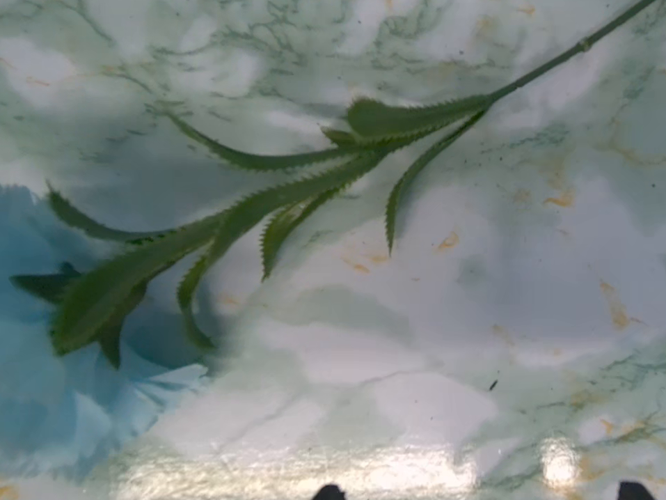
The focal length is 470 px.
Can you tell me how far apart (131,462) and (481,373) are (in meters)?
0.12

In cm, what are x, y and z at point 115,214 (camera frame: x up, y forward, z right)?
(1.1, 16.8, -6.3)

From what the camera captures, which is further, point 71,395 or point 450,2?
point 450,2

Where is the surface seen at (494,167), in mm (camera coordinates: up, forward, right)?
(25, 143, 52)

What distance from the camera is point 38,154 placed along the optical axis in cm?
17.1

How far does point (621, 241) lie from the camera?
0.445ft

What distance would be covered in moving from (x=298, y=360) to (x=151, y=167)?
0.07 m

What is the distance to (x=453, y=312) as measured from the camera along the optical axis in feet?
0.49

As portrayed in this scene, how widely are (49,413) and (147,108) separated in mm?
85

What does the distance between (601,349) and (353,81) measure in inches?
4.55

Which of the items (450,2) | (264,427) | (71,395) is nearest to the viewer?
(71,395)

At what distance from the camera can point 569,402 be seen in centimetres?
14.3

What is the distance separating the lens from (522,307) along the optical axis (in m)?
0.14

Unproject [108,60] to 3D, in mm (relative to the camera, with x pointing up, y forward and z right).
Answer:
(53, 165, -63)

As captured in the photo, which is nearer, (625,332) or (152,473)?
(625,332)

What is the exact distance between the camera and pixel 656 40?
12.8cm

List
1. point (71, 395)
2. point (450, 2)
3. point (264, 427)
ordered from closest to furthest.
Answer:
point (71, 395), point (450, 2), point (264, 427)

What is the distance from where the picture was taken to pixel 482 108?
0.465 feet

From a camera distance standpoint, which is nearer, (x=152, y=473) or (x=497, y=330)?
(x=497, y=330)

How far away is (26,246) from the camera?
13.4cm

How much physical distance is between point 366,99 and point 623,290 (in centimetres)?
10.3

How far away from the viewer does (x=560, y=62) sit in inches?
5.27

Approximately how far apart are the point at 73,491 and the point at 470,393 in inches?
5.09
